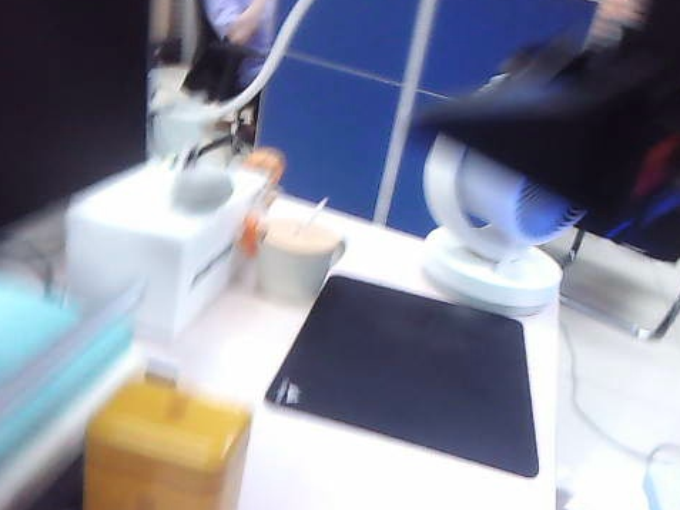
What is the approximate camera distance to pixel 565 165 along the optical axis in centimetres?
23.9

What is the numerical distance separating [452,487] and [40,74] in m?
0.453

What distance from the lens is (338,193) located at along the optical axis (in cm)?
284.8

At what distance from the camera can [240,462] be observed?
406 mm

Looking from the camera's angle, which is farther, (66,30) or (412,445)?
(412,445)

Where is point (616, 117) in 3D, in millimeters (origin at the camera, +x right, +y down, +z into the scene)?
(100, -50, 229)

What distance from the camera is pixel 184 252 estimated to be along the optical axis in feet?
2.135

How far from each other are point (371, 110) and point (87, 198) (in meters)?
2.107

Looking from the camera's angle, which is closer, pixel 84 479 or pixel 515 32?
pixel 84 479

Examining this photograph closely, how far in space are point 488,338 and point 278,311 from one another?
266 millimetres

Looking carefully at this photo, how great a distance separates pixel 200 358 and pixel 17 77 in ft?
1.077

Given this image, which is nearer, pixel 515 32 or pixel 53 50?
pixel 53 50

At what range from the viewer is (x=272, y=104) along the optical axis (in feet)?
9.204

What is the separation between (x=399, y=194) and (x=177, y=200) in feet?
6.921

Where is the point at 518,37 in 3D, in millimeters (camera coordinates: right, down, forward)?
(667, -814, 2397)

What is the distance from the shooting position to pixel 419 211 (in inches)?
108.65

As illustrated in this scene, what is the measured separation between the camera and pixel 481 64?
2.475m

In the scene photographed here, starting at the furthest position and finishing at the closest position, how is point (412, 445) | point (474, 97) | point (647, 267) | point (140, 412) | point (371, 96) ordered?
1. point (647, 267)
2. point (371, 96)
3. point (412, 445)
4. point (140, 412)
5. point (474, 97)

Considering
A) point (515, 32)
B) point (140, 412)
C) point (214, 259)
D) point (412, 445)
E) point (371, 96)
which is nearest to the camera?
point (140, 412)

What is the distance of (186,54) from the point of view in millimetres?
5292

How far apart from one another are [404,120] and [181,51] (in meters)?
3.254

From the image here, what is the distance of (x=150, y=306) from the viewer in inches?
26.63

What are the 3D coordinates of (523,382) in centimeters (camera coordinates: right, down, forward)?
(21.2, 14.7, 73.0)
